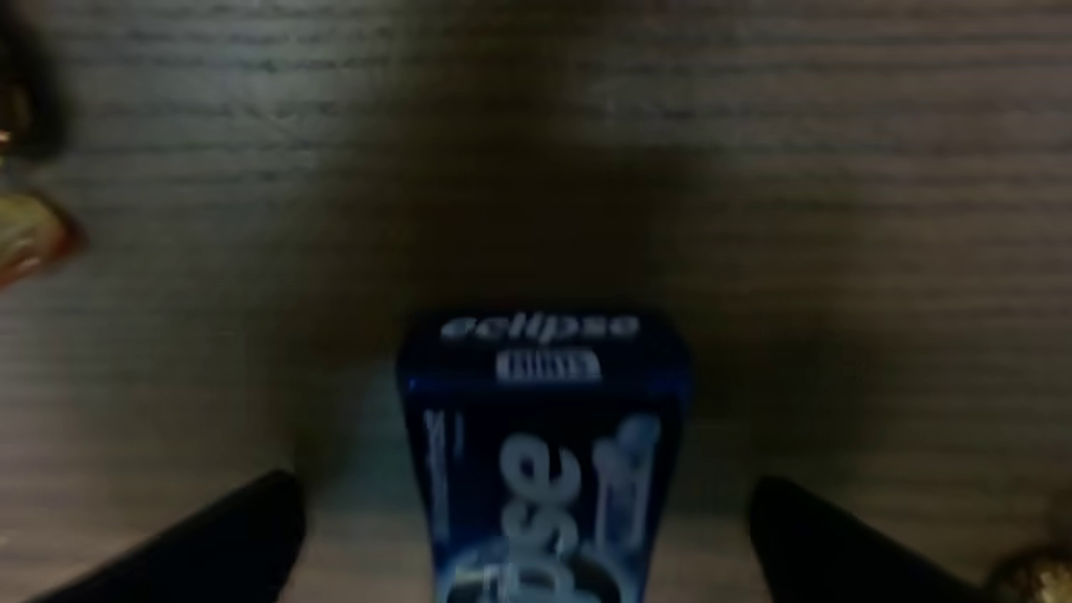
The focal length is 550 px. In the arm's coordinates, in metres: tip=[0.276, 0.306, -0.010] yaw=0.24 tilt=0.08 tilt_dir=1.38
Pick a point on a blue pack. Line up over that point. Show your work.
Blue pack: at (545, 453)
Spot straight below the gripper: (534, 475)
Gap right in the picture ≈ 0.001 m
Gap up in the picture ≈ 0.025 m
Picture right, in the arm's axes = (cos(yaw), sin(yaw)) = (cos(0.24), sin(0.24)) = (0.971, 0.238)
Picture up, in the arm's axes = (-sin(yaw), cos(yaw)) = (-0.238, 0.971)
Move = gap right · picture right + gap up · picture up = 0.001 · (0.971, 0.238) + 0.025 · (-0.238, 0.971) = (-0.005, 0.025) m
New position = tip + move = (0.276, 0.306) + (-0.005, 0.025) = (0.271, 0.331) m
Distance to move = √((-0.005)² + 0.025²) = 0.025 m
Lined up to begin with (within 0.02 m)? 0.025 ≥ 0.02, so no
